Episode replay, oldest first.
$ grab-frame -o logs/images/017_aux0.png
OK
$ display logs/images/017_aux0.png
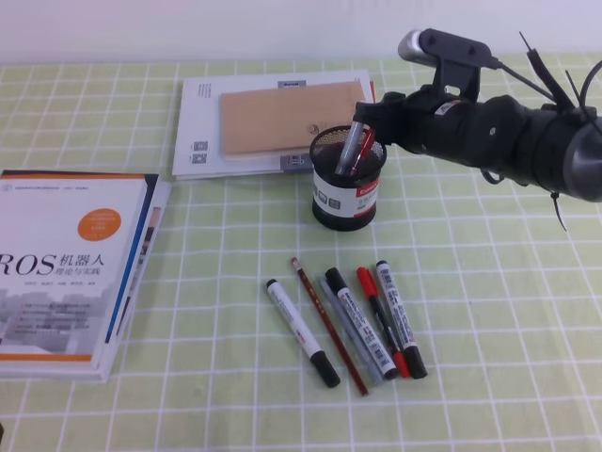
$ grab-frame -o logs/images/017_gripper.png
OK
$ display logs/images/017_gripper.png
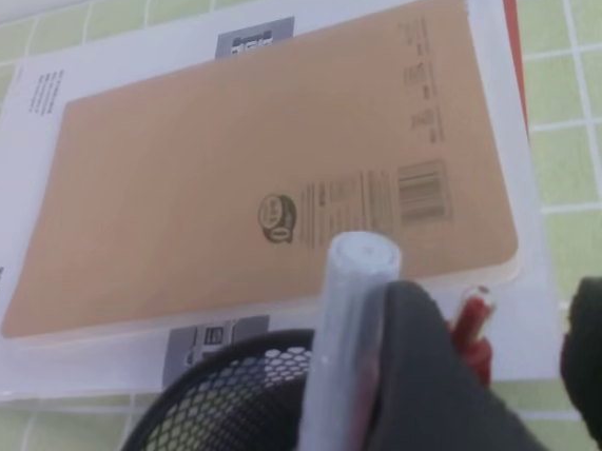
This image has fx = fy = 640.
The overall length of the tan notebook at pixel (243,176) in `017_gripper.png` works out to 213 millimetres.
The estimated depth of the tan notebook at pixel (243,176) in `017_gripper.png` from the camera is 281 millimetres.
